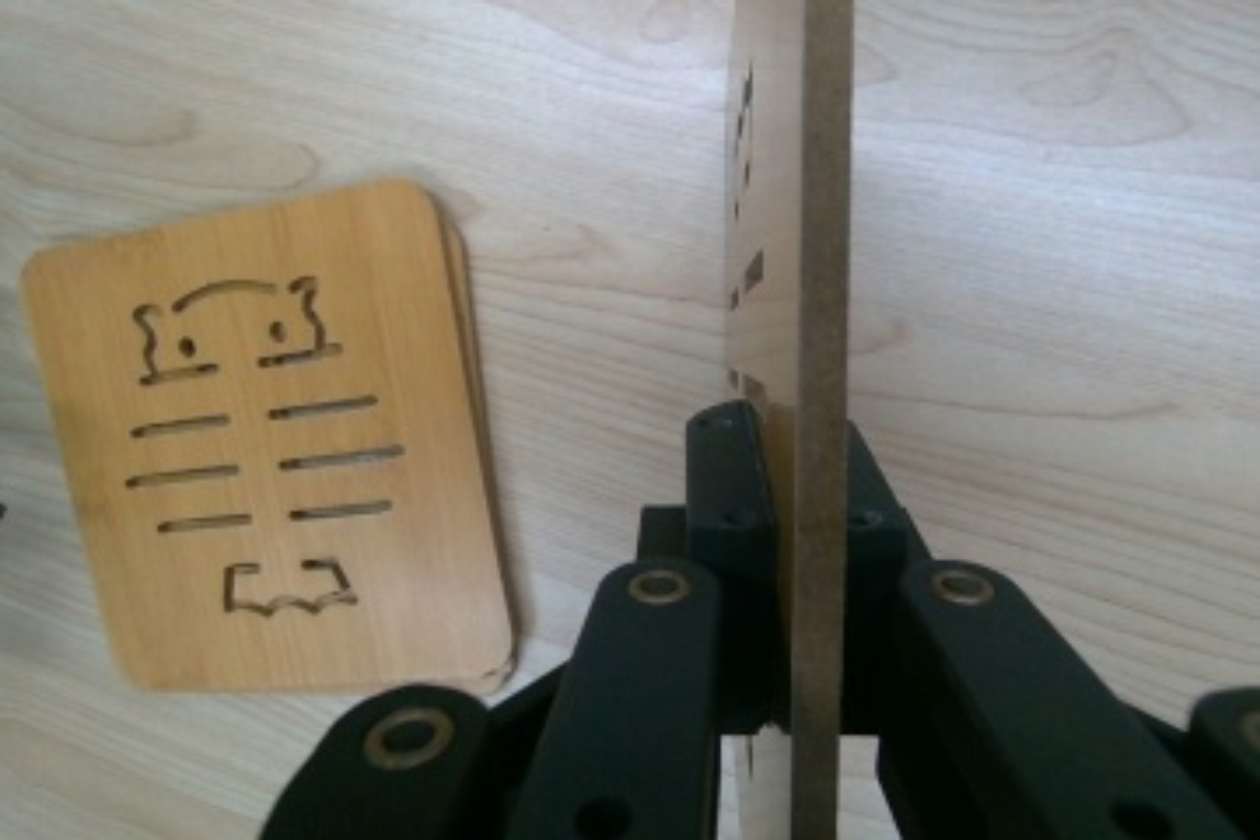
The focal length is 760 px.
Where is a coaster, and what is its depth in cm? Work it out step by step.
Position in the image: (257, 344)
Endpoints: (232, 216), (326, 686)
Apparent size = √((326 - 232)² + (686 - 216)²) = 479 px
Real size ≈ 13.9 cm
Depth = focal length · real size / apparent size = 760 · 13.9 / 479 = 22.1 cm
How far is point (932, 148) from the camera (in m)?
0.18
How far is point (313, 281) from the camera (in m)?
0.21
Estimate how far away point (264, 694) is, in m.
0.24
